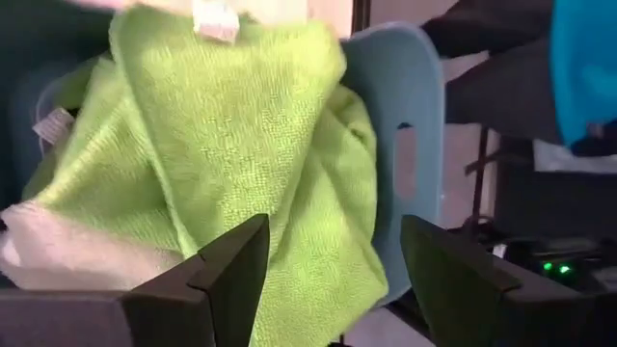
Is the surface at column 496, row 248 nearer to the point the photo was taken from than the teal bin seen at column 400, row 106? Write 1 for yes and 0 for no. 0
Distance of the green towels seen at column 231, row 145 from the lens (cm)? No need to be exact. 15 centimeters
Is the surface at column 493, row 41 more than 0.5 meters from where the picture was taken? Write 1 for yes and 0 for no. 1
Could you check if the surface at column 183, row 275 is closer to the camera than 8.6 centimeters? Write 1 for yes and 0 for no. 1
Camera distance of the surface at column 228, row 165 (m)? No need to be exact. 0.15 meters
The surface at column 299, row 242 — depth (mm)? 161 millimeters
